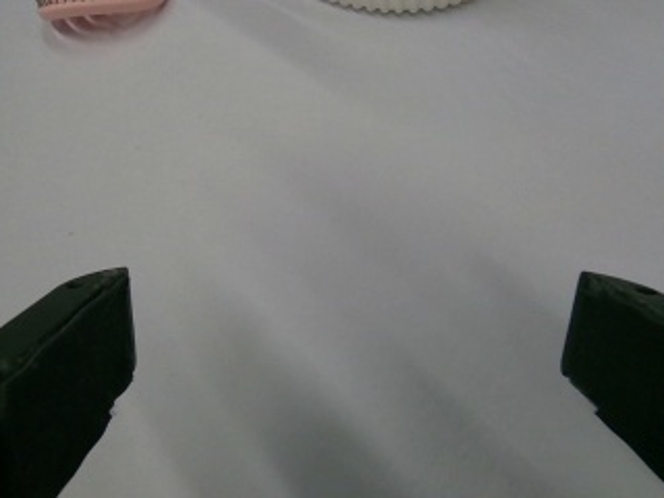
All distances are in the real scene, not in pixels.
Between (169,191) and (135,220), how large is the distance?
0.057ft

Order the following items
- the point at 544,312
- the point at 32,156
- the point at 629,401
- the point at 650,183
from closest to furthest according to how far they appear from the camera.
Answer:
the point at 629,401 < the point at 544,312 < the point at 650,183 < the point at 32,156

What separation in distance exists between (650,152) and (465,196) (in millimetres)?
73

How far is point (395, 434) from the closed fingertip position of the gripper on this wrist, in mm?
51

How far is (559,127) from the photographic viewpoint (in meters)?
0.185

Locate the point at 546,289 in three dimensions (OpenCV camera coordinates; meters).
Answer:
(0.069, 0.013, 0.150)

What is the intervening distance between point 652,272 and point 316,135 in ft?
0.422

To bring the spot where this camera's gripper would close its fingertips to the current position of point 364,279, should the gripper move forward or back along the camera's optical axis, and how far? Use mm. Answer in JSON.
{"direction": "forward", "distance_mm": 41}

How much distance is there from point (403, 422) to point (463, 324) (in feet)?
0.118

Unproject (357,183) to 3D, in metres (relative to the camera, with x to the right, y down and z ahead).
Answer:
(0.010, -0.025, 0.176)

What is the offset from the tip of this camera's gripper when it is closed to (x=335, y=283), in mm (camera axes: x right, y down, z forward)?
(0, 5, 41)

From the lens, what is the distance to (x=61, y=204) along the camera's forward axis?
0.178m

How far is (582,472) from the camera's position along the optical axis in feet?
0.400

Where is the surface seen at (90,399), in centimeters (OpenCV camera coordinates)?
(-4.0, 2.5, 7.2)

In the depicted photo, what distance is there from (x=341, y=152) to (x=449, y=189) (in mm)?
45

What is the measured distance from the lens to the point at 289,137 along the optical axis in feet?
0.623

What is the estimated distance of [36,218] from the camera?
0.572 ft

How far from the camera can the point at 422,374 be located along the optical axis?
0.137 metres

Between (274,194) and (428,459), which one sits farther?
(274,194)

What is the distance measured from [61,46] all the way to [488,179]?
23.1 cm

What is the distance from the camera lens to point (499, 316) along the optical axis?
14.5 cm

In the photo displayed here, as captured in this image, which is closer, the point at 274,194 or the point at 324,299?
the point at 324,299

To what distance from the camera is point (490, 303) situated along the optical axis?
0.148 metres

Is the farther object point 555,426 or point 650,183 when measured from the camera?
point 650,183

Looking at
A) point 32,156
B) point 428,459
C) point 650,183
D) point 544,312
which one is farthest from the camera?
point 32,156

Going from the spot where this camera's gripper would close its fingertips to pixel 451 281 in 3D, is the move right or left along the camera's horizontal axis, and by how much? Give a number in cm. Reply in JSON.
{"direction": "right", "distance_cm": 3.8}

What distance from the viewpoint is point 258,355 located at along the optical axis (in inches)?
5.58
